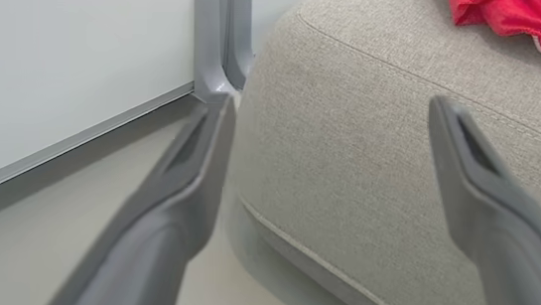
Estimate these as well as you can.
From the look of it, point (22, 84) is 55 centimeters from the camera.
The distance of point (289, 171) from point (372, 164) is about 9 centimeters.
The depth at point (289, 171) is 46 centimeters.
Measured from the camera, point (455, 12) is 38 centimeters away.
